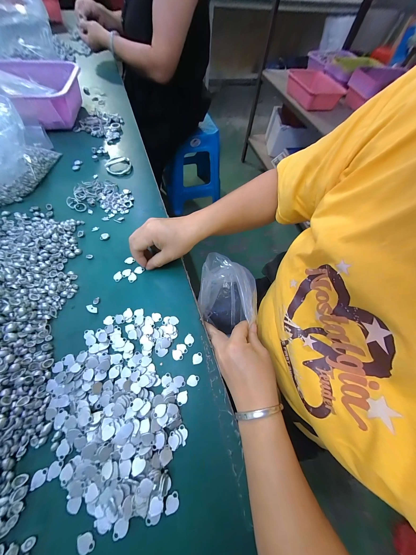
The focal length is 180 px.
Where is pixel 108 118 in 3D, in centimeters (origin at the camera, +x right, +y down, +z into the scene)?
(-28.8, -46.0, 53.1)

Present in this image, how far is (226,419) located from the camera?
0.761 feet

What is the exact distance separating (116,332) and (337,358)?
278 mm

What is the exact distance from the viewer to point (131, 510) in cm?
18.2

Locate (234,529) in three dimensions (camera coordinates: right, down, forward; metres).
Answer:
(0.028, 0.270, 0.197)

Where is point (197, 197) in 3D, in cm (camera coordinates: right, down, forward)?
(-7.4, -55.2, 126.2)

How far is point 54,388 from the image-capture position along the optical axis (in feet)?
0.768

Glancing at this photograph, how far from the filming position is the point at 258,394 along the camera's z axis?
0.208 metres

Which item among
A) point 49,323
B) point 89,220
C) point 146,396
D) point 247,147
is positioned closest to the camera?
point 146,396

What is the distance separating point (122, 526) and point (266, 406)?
18.2cm

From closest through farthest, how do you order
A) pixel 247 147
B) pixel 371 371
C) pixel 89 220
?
pixel 371 371, pixel 89 220, pixel 247 147

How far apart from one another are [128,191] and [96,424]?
0.410 metres

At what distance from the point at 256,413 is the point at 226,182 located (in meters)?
1.648

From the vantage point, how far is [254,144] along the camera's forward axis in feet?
4.492

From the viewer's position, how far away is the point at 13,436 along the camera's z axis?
0.206 meters

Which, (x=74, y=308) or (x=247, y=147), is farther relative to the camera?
(x=247, y=147)

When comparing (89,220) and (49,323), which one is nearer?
(49,323)

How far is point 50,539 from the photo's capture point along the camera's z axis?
0.178m

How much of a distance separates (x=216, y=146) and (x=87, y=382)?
4.000ft

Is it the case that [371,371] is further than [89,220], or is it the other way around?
[89,220]

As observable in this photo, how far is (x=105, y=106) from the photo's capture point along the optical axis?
0.568m

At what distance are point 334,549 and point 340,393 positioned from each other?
0.119 meters

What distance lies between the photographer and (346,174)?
0.626ft
